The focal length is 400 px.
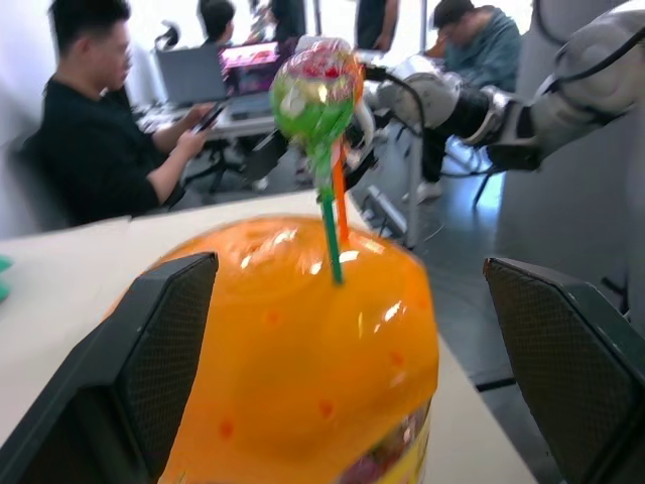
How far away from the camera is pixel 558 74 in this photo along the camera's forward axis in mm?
360

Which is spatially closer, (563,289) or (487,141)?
(563,289)

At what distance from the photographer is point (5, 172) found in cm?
88.0

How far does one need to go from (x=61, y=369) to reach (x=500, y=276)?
0.302 feet

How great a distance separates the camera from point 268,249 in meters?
0.167

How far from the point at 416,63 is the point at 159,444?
422mm

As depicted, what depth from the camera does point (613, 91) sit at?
0.326m

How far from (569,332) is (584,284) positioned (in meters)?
0.011

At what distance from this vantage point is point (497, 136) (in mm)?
432

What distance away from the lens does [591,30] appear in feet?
1.068

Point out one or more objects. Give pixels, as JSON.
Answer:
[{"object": "green-stick lollipop", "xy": [317, 93]}]

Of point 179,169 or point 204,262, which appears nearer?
point 204,262

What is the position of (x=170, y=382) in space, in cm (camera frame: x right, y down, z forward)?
(-2.8, 2.5, 7.2)

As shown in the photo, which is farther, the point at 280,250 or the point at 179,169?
the point at 179,169

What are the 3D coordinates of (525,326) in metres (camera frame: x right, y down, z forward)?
(0.042, 0.017, 0.082)

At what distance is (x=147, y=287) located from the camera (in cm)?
7.4

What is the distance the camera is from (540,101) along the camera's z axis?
393 millimetres

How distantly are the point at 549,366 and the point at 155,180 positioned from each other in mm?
1108
